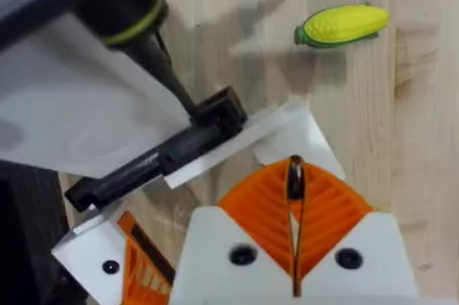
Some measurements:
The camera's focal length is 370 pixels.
From one end to the other, the toy corn cob is roughly 9.3 centimeters.
A gripper closing on the toy corn cob needs an opening of about 3.5 centimeters.
The toy corn cob has a depth from the camera of 34.1 centimeters.
